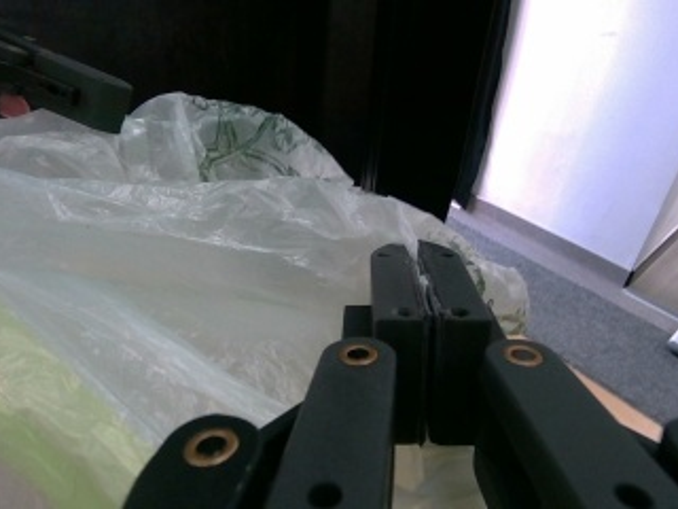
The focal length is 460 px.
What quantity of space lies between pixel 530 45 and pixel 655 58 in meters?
0.41

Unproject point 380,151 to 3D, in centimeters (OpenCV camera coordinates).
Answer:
(15.0, -36.8, 164.6)

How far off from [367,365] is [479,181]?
6.616 ft

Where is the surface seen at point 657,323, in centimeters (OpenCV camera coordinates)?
(112.5, 24.4, 153.9)

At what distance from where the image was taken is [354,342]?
0.07 metres

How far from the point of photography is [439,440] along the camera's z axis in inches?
3.20

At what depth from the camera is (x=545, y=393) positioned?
6.1 cm

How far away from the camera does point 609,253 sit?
1.68 metres

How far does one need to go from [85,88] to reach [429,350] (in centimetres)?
21.0

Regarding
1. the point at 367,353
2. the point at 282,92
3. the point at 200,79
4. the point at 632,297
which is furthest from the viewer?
the point at 632,297

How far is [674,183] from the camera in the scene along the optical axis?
4.757 feet

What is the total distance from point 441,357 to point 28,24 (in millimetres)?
1201

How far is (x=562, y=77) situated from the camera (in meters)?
1.56

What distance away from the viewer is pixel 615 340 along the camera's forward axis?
1463mm

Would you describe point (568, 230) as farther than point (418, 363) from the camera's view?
Yes

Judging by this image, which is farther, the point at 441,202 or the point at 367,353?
the point at 441,202

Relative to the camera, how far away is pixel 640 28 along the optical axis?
1333 millimetres
